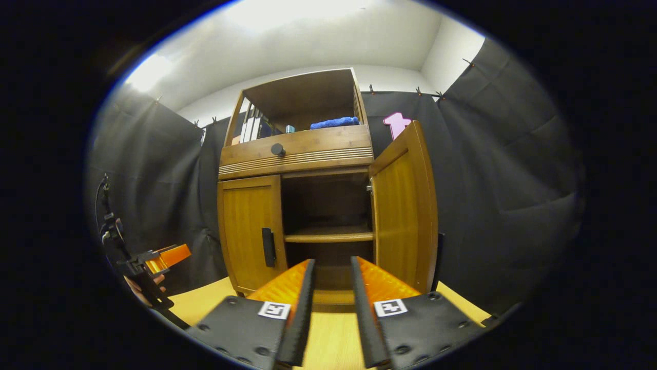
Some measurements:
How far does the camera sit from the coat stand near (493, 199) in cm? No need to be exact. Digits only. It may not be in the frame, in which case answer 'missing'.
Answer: missing
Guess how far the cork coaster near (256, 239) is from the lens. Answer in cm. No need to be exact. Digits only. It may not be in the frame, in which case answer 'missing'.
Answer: missing
Locate a shelf and estimate the distance from the camera (cm). It may not be in the frame, in which case answer 'missing'.
Answer: (328, 237), 51 cm
